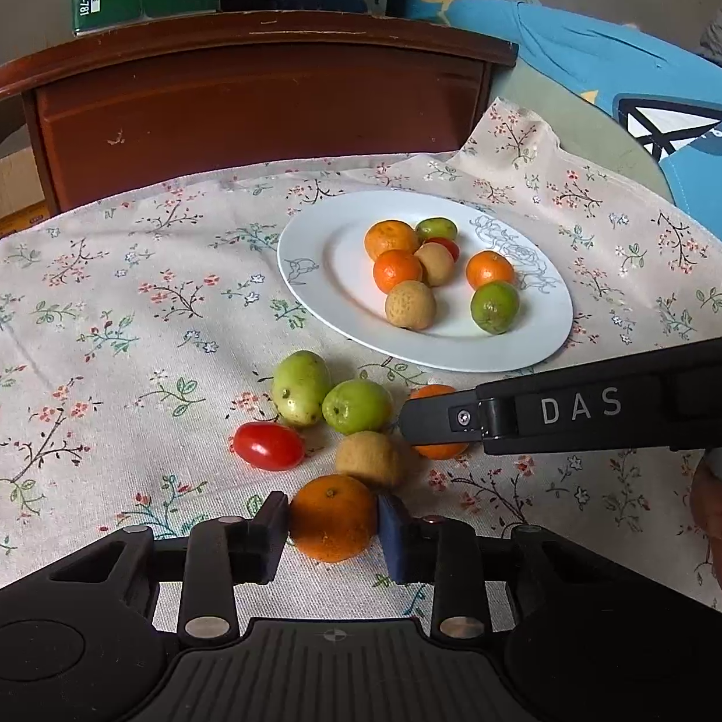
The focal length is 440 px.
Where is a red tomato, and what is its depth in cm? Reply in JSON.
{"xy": [268, 446], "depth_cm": 17.8}
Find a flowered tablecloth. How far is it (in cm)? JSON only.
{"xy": [73, 344], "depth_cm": 22.7}
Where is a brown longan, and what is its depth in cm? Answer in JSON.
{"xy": [370, 460], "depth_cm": 17.1}
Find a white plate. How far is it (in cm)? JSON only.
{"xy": [312, 268], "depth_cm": 26.2}
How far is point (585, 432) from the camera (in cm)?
8.3
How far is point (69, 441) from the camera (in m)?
0.185
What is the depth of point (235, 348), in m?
0.229
